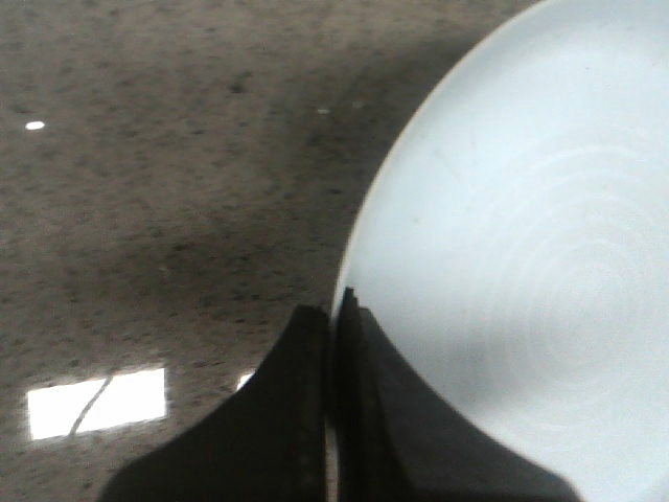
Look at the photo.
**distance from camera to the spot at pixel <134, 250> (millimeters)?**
204 millimeters

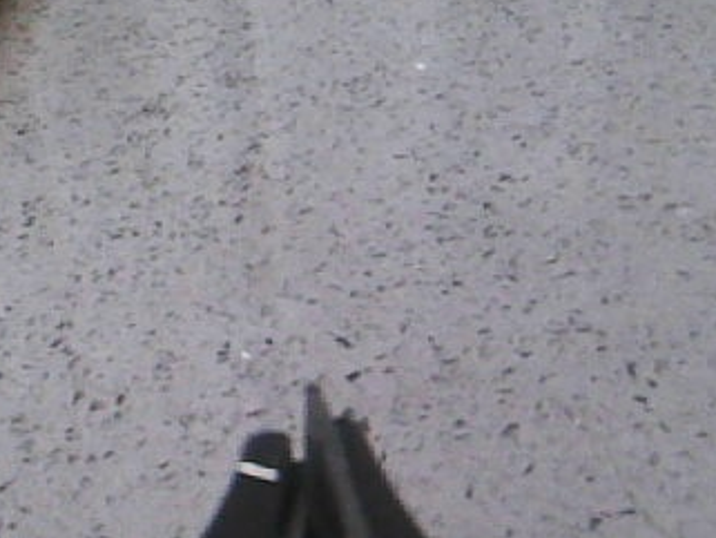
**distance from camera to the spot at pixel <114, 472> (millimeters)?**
173 millimeters

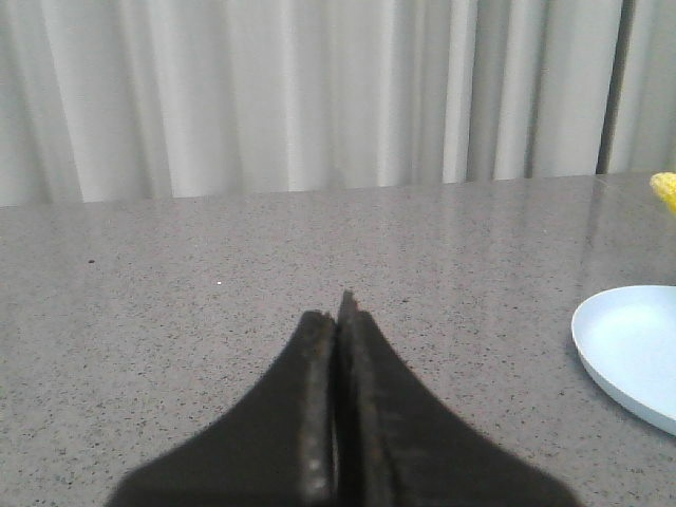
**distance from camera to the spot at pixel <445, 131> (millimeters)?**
788 millimeters

